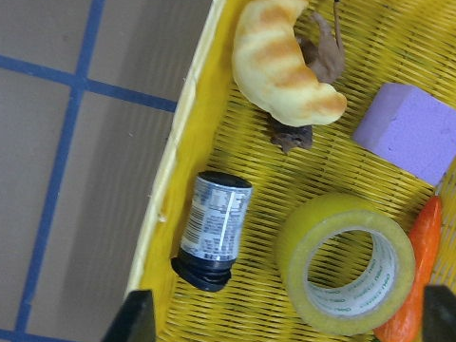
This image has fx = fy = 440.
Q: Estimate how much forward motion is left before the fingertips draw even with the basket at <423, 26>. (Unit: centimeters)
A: About 24.5 centimeters, forward only.
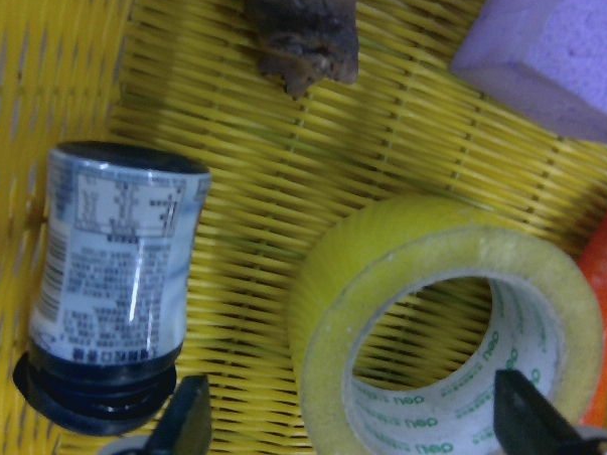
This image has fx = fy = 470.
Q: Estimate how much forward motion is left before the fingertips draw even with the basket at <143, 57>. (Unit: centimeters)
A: About 2.0 centimeters, forward only.
